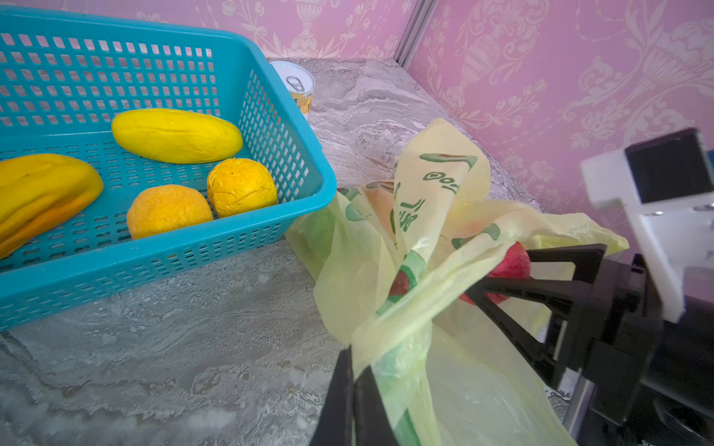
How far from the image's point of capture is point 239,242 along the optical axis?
238 mm

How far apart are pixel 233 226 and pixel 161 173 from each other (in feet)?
0.617

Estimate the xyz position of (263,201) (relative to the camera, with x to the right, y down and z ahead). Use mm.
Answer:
(-94, -16, 258)

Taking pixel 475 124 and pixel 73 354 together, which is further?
pixel 475 124

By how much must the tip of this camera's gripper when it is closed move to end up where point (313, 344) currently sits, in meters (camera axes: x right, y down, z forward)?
(-0.040, 0.066, 0.155)

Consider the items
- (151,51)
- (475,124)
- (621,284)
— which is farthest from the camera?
(475,124)

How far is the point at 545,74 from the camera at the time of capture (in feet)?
1.724

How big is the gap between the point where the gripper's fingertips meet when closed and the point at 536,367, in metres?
0.160

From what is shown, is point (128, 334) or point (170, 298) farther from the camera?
point (170, 298)

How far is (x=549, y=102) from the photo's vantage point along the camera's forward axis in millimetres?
534

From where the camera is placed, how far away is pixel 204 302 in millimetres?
238

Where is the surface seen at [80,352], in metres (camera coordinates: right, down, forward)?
(-0.212, 0.096, 0.193)

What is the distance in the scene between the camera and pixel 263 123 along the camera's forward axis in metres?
0.304

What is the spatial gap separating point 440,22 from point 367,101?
0.333 meters

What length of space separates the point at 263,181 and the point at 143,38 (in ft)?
0.639

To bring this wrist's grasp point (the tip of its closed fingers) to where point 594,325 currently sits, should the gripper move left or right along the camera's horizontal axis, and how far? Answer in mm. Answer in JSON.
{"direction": "right", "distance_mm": 144}

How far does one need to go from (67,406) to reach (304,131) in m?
0.268

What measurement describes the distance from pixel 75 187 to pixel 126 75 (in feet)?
0.441

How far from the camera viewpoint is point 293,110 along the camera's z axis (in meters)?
0.268

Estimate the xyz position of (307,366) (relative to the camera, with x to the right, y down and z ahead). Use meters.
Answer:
(-0.045, 0.131, 0.237)

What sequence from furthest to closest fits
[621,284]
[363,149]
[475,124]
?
[475,124] → [363,149] → [621,284]

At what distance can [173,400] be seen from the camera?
19.5cm

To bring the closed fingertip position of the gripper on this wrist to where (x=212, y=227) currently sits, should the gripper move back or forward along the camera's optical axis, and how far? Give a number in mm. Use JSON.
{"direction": "forward", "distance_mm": 78}

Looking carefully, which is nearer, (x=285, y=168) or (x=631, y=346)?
(x=631, y=346)

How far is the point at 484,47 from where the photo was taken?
23.46 inches

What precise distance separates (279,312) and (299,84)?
305 mm

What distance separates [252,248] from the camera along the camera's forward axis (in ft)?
0.898
